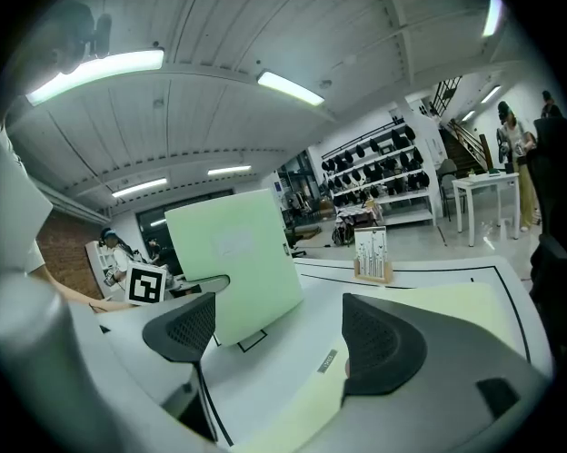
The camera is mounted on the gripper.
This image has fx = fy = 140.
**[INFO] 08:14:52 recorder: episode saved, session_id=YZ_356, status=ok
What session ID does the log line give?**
The session ID is YZ_356.

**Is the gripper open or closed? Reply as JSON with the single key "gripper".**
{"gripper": "open"}

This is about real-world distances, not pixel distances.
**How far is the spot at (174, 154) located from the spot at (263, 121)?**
194 centimeters

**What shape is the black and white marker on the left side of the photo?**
The marker is square.

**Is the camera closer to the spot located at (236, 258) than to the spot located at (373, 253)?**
yep

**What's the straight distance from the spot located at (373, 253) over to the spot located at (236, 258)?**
35 centimeters

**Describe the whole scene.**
A gripper with dark, textured pads is over a white table, with an upright pale green panel in front of it and more pale green material lying on the tabletop. Behind the table is a large room with long ceiling lights, white shelves full of dark items, a staircase and a white table. A few people can be seen at the left and right sides of the room.

